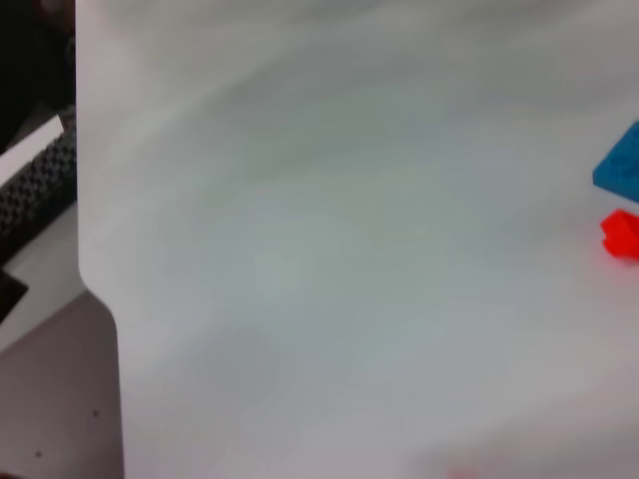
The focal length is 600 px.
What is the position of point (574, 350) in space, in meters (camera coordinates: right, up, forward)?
(0.095, -0.042, 0.233)

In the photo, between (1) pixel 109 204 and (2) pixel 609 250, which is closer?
(2) pixel 609 250

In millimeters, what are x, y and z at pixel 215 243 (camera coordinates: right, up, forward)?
(-63, -1, 343)

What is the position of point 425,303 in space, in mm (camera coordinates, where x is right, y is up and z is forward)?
(44, -28, 269)

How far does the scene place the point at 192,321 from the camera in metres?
0.318

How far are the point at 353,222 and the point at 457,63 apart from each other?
0.114m

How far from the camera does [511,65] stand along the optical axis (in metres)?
0.328

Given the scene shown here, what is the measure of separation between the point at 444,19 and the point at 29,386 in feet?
2.112

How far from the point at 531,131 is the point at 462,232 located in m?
0.064

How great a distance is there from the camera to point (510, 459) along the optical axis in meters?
0.221

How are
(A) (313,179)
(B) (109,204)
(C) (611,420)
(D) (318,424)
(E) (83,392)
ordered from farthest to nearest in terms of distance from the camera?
(E) (83,392) → (B) (109,204) → (A) (313,179) → (D) (318,424) → (C) (611,420)

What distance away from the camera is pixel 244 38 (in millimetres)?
451

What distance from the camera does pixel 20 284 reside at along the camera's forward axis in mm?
739

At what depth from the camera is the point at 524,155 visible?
29.2 cm

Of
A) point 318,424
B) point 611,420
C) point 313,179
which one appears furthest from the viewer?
point 313,179

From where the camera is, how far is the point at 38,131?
918mm

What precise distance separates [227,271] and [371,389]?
11.2cm

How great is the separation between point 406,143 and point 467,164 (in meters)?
0.039

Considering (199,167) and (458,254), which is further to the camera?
(199,167)

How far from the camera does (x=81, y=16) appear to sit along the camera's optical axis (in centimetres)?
58.7

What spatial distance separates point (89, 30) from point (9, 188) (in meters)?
0.351

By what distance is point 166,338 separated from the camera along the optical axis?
0.319 meters

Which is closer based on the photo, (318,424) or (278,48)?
(318,424)
